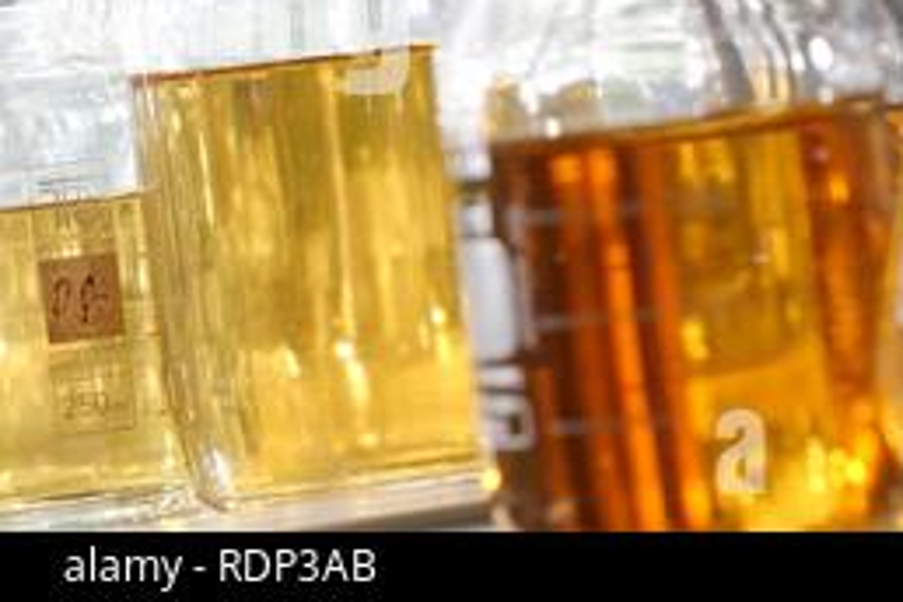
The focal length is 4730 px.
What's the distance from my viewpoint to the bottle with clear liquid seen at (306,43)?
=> 94.0 cm
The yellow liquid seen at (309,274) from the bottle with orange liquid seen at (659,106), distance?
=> 11.6 cm
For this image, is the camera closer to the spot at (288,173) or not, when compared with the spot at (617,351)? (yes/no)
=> no
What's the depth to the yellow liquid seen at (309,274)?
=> 91.7 cm
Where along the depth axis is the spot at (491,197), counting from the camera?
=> 81.9 cm
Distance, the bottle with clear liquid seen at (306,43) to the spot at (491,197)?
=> 12.7 cm
